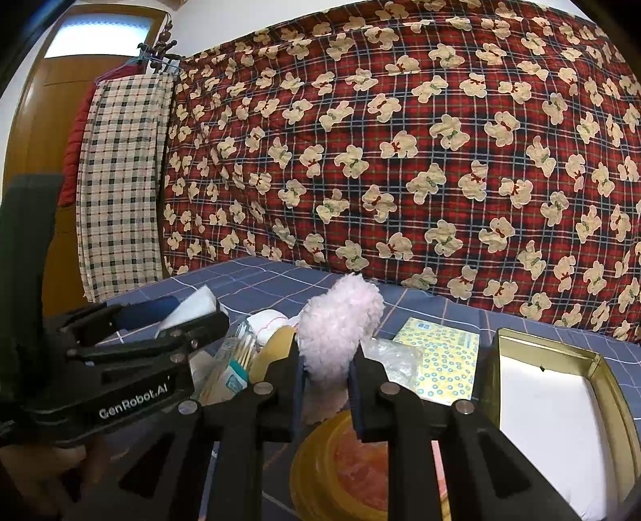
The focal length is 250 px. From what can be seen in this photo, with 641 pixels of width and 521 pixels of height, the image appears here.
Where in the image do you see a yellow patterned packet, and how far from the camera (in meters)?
[446, 361], 0.187 meters

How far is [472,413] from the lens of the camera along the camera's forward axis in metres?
0.057

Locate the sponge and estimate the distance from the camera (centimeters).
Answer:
[192,305], 15.4 centimeters

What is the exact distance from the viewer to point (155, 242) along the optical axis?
2.777 ft

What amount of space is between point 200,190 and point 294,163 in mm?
432

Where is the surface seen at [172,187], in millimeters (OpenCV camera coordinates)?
(-589, -301, 831)

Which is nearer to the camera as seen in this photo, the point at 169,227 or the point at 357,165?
the point at 357,165

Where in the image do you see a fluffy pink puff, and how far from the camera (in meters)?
(339, 328), 0.101 meters

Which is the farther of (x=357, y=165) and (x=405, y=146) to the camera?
(x=357, y=165)

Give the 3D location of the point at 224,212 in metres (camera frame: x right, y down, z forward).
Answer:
(-0.311, -0.158, 0.759)

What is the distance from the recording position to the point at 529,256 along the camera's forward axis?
362 millimetres

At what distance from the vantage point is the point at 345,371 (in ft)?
0.320

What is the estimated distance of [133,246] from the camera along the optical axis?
2.606 feet

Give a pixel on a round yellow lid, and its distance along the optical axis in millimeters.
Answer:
[341,475], 93 millimeters

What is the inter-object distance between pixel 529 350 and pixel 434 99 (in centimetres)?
46.2

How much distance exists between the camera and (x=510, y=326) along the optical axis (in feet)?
1.138

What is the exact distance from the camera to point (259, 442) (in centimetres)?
5.5

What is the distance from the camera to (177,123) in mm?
769

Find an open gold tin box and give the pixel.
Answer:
(553, 418)

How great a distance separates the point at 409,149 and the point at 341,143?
145 mm

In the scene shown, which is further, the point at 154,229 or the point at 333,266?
the point at 154,229

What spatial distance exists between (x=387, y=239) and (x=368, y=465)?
437 mm
